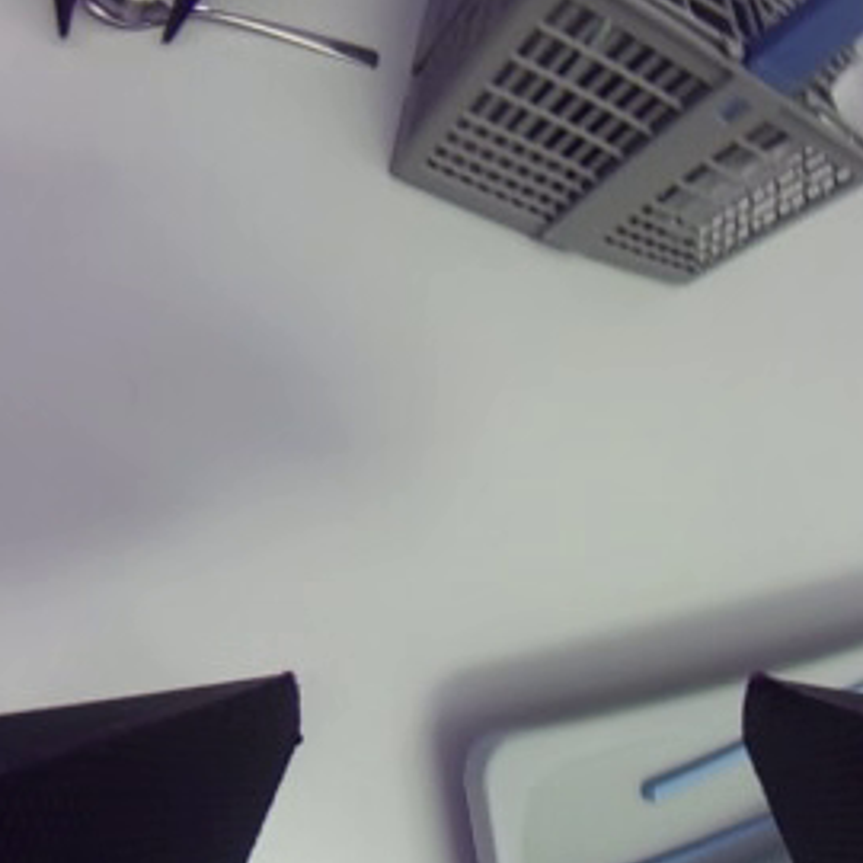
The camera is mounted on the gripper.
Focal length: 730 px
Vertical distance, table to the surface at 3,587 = 0.0cm.
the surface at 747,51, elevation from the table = 12.1cm.
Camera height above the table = 20.6cm.
